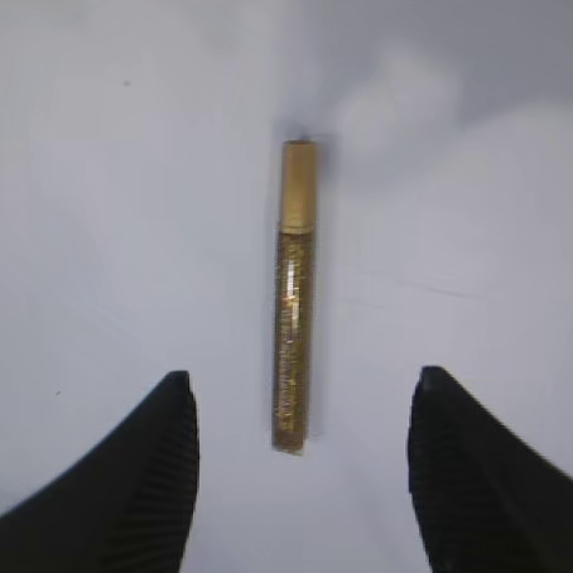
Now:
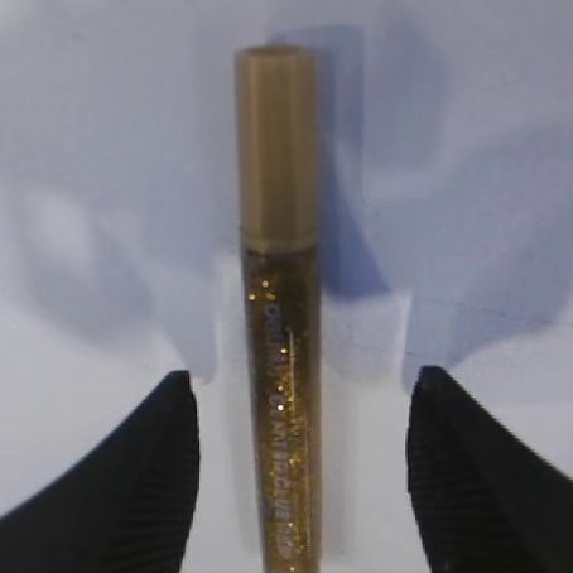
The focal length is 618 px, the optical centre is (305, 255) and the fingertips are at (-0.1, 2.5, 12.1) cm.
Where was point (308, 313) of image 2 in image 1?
[308, 267]
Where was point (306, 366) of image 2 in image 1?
[305, 295]
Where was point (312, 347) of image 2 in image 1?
[309, 284]
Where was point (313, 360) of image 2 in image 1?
[309, 291]
